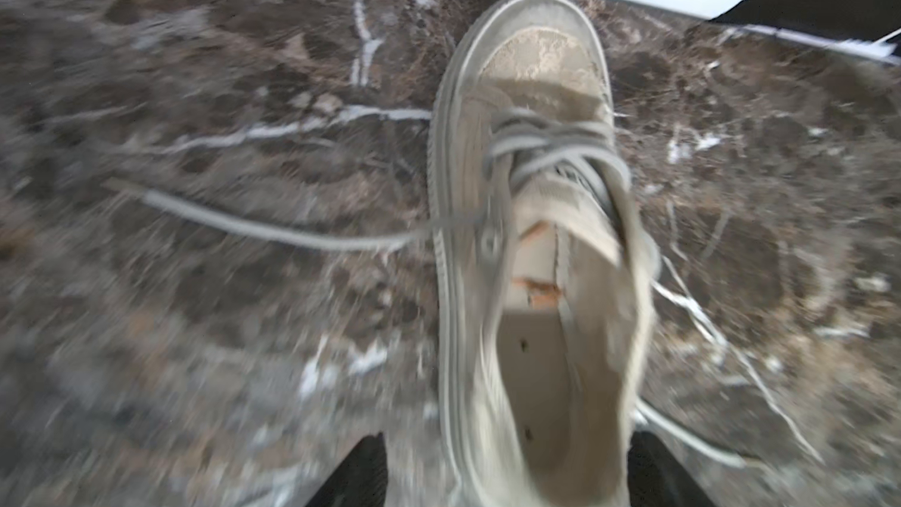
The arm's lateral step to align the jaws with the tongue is 2cm right.
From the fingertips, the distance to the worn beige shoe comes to 13cm.
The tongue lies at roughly 14cm from the camera.
